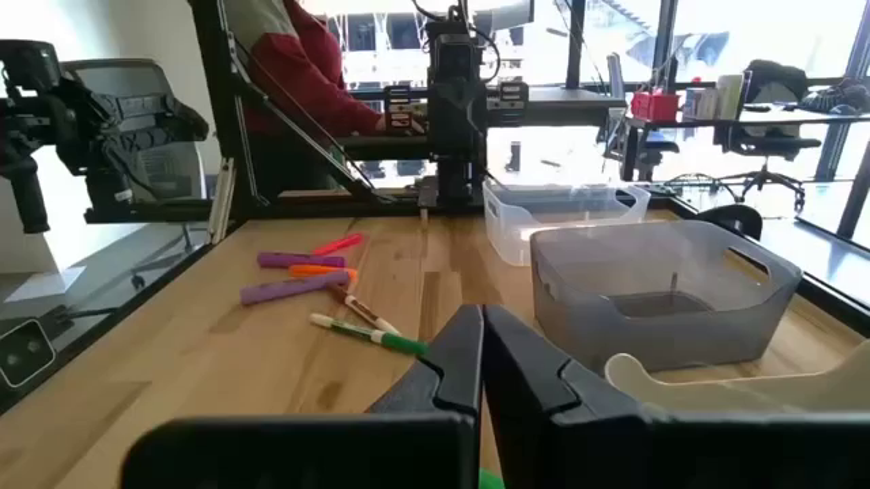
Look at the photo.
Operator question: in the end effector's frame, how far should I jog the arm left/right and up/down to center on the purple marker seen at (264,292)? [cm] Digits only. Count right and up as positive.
(-21.1, -16.6)
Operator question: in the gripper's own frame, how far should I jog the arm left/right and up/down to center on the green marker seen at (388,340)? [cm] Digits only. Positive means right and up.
(-6.4, -17.4)
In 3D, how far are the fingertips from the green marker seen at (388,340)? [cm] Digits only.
31.9
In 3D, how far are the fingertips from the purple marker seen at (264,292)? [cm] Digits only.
43.5
